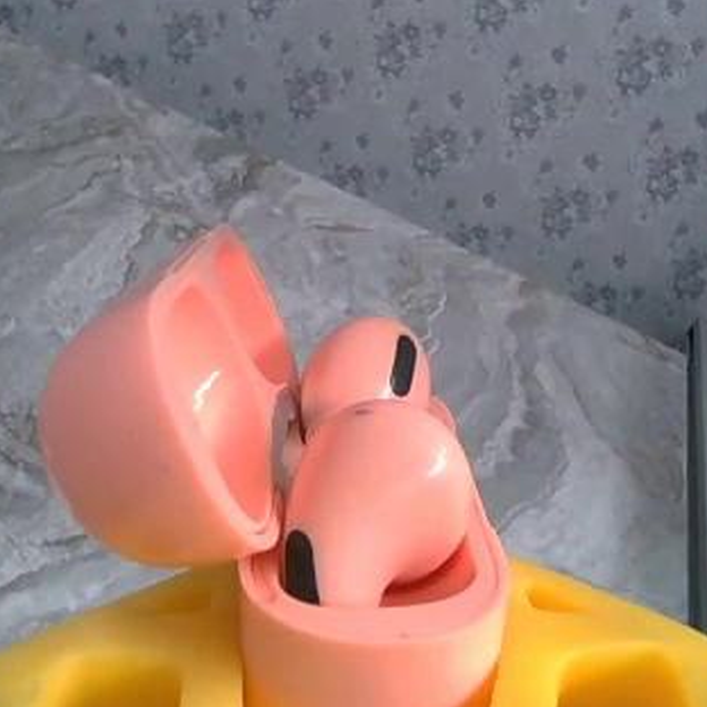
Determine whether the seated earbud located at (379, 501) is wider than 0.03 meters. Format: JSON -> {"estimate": false}
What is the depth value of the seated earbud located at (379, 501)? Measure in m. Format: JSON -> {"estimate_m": 0.068}
